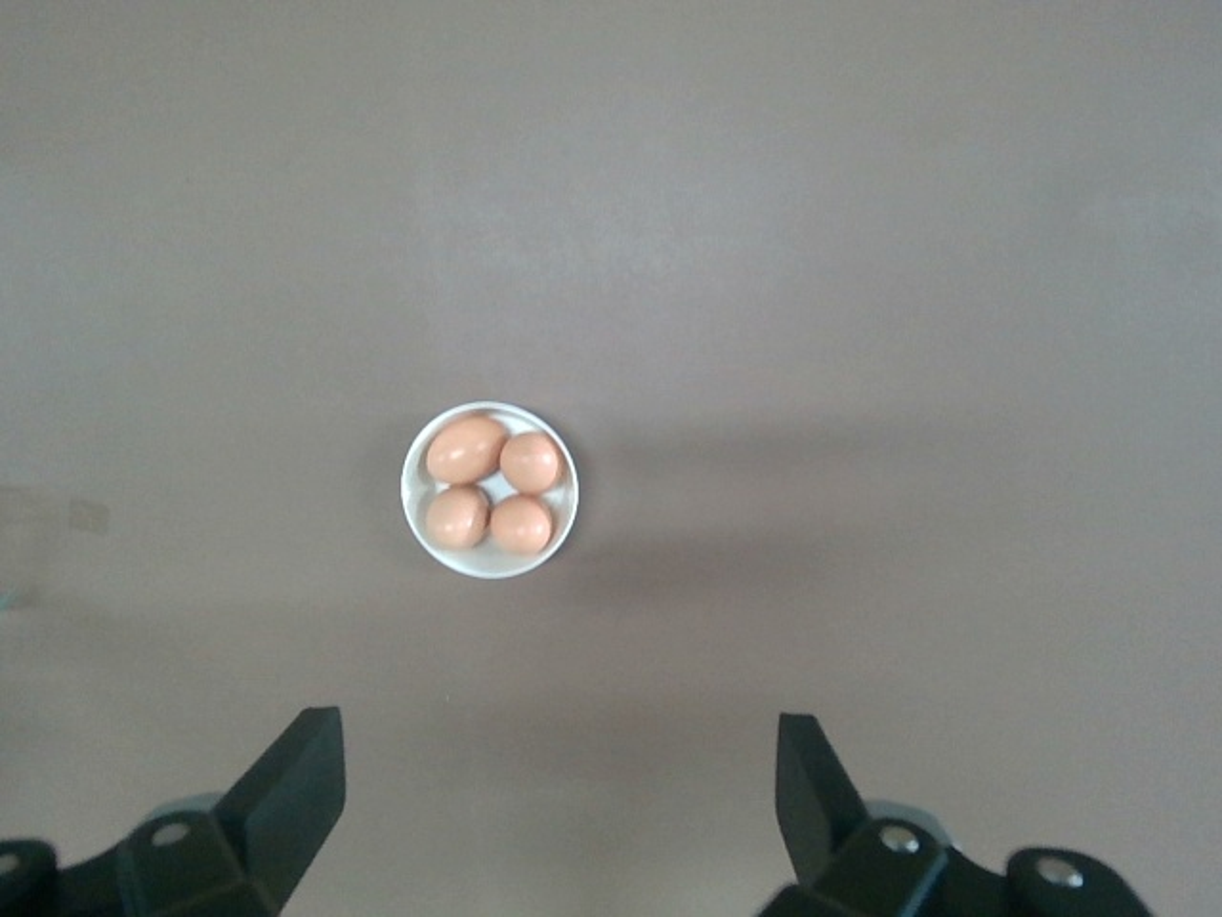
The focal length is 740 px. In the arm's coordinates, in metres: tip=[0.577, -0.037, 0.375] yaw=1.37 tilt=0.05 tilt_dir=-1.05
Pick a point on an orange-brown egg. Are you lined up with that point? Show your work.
Orange-brown egg: at (455, 520)
Going straight down, the gripper lands at: (614, 467)
Offset right in the picture ≈ -0.105 m
Offset up in the picture ≈ -0.027 m
Picture right, in the arm's axes = (cos(yaw), sin(yaw)) = (cos(1.37), sin(1.37)) = (0.199, 0.980)
Picture up, in the arm's axes = (-sin(yaw), cos(yaw)) = (-0.980, 0.199)
Move = offset right × picture right + offset up × picture up = -0.105 × (0.199, 0.980) + (-0.027) × (-0.980, 0.199) = (0.006, -0.108) m
Goal = tip + move = (0.577, -0.037) + (0.006, -0.108) = (0.583, -0.145) m
Length of the move = √(0.006² + (-0.108)²) = 0.108 m
Lined up (within 0.02 m)? 0.108 ≥ 0.02, so no
